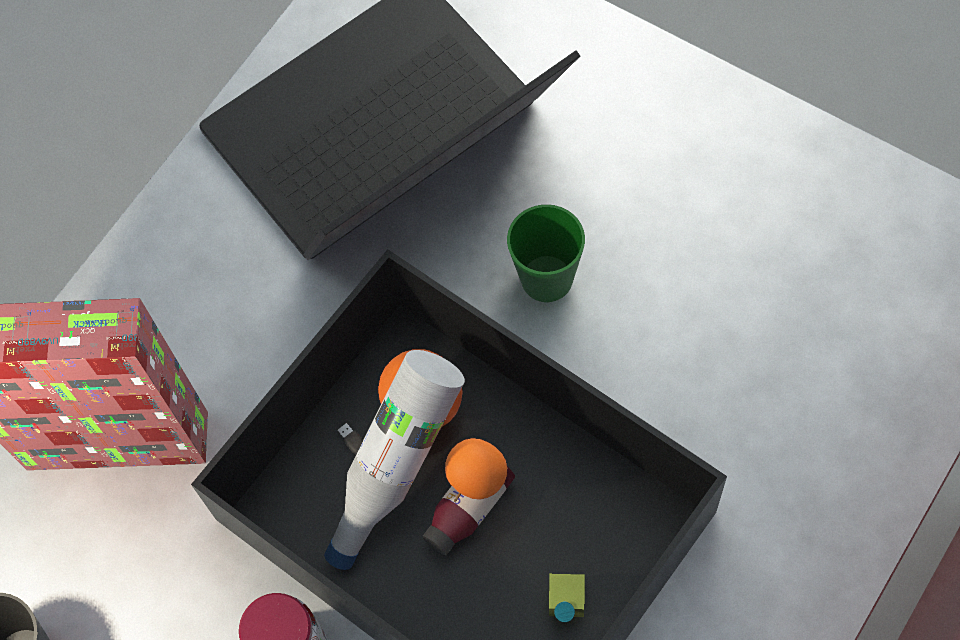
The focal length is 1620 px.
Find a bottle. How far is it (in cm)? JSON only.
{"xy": [394, 449], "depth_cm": 150.8}
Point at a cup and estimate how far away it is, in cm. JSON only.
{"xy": [546, 250], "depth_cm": 171.3}
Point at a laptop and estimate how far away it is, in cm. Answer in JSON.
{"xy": [367, 117], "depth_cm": 179.0}
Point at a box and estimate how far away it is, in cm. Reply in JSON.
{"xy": [94, 388], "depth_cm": 145.0}
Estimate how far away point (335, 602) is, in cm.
153.4
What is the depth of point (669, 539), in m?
1.596
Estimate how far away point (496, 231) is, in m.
1.741
